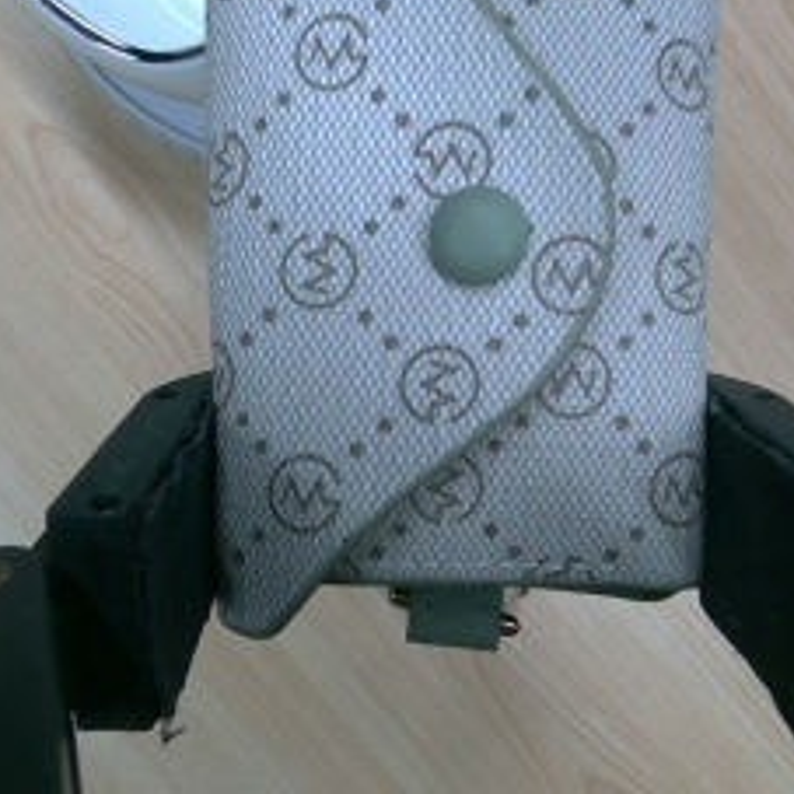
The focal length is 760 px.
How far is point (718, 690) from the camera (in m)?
0.253
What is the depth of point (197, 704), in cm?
23.5
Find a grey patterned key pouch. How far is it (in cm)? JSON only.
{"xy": [459, 103], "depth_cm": 7.4}
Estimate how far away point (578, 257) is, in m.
0.074
